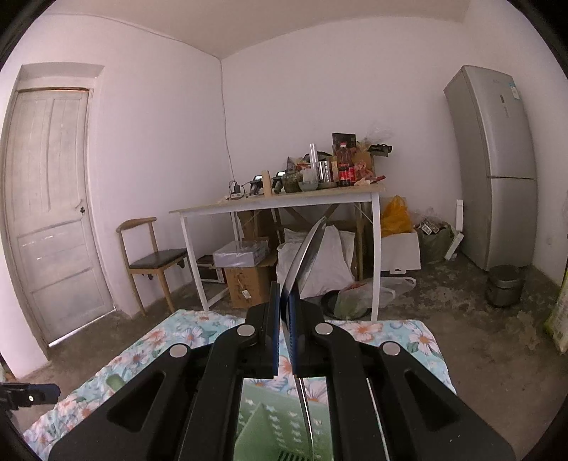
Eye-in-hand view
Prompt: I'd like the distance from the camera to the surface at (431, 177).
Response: Close to 5.3 feet.

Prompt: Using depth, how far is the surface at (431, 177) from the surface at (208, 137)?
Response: Just about 7.8 feet.

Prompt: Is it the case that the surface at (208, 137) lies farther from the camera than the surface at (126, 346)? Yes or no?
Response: yes

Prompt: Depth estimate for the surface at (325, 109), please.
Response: It's about 6.3 feet away.

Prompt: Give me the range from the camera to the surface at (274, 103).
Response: 6.9 feet or so.

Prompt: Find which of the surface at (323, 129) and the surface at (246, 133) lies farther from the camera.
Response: Looks like the surface at (246, 133).

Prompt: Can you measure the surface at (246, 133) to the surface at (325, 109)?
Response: Around 3.1 feet, point to point.

